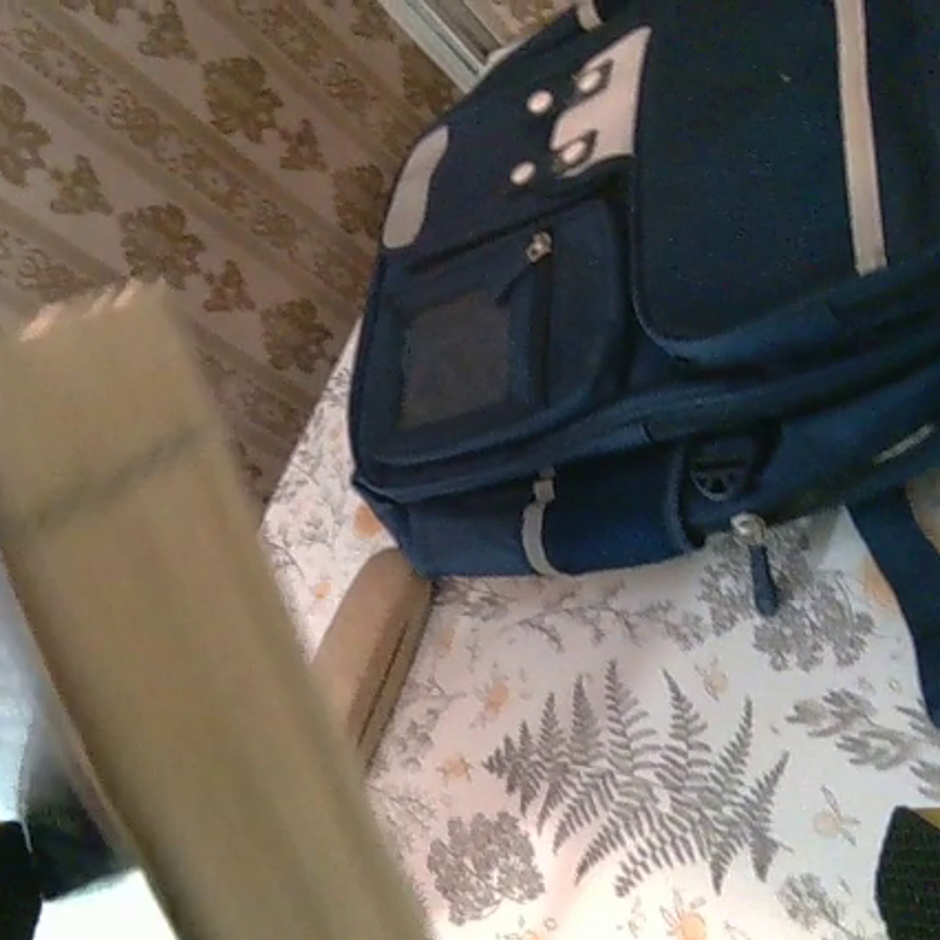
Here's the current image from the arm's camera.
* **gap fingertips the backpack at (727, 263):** 33.0cm
